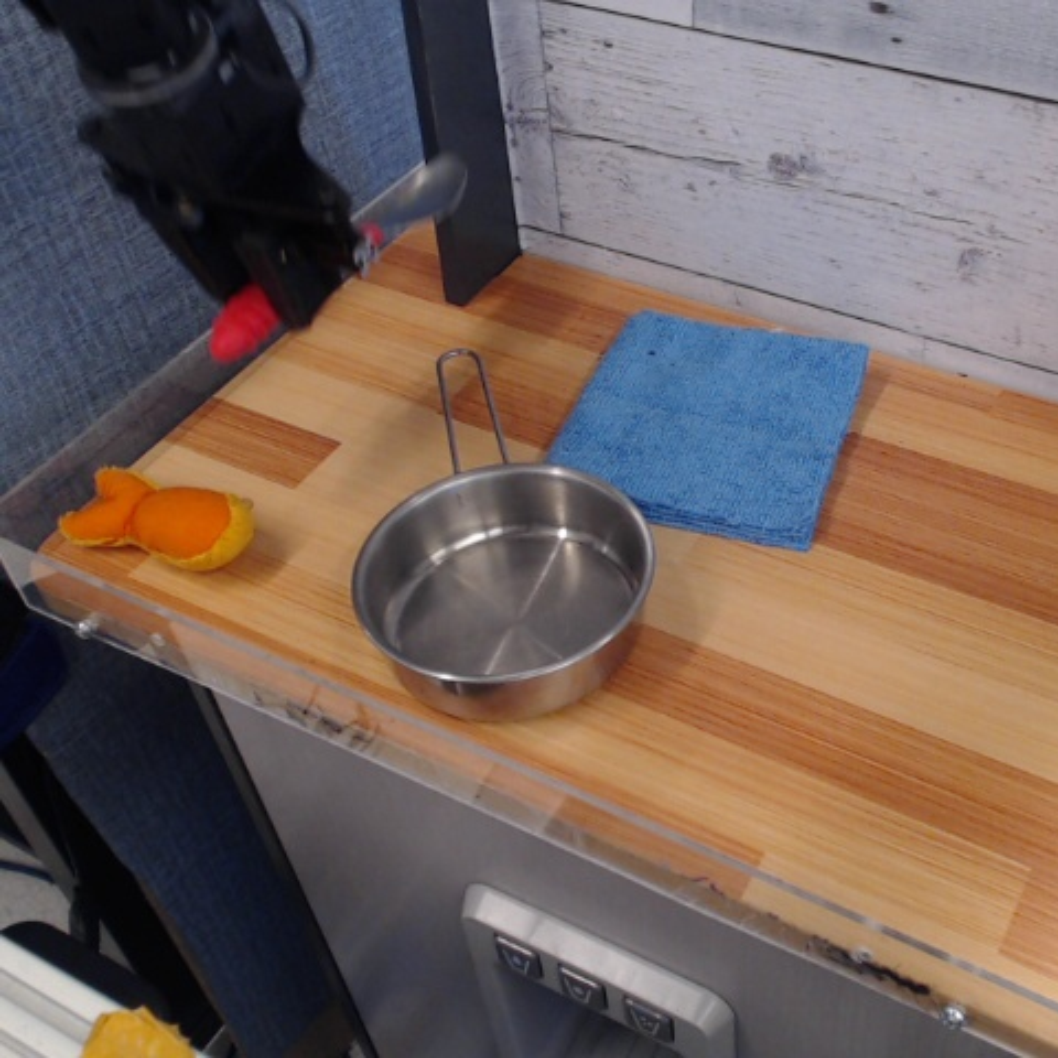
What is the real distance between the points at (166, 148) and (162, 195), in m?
0.039
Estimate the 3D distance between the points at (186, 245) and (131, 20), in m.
0.097
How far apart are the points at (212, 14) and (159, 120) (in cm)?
3.4
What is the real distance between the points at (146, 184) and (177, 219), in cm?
1.6
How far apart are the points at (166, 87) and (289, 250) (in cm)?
6.6
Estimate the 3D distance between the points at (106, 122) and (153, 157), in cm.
3.9
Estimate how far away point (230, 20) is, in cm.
38.4
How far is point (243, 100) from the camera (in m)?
0.400
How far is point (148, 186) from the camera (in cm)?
43.4
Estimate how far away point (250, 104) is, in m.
0.403
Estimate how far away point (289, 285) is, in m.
0.433
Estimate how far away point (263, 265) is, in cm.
42.7
